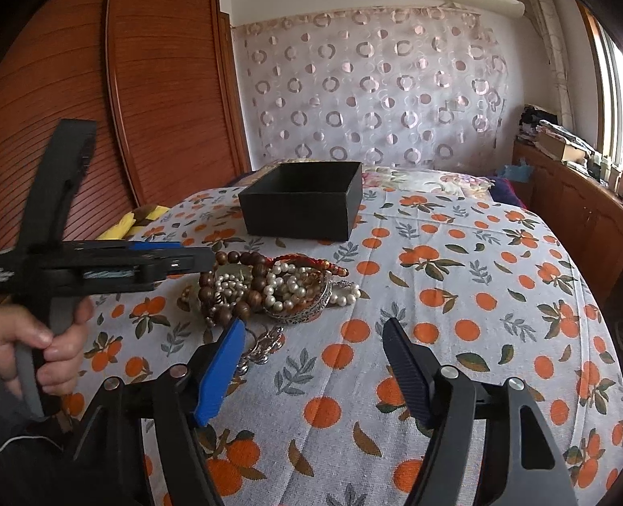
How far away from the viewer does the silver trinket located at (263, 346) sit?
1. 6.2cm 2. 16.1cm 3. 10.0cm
2.
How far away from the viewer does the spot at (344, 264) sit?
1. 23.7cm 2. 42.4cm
1.
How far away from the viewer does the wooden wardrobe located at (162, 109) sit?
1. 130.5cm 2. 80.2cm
2.
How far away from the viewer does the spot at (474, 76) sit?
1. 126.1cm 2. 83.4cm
1.
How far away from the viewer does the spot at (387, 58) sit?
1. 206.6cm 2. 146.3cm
2.
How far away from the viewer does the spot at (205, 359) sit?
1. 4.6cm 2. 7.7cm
2.
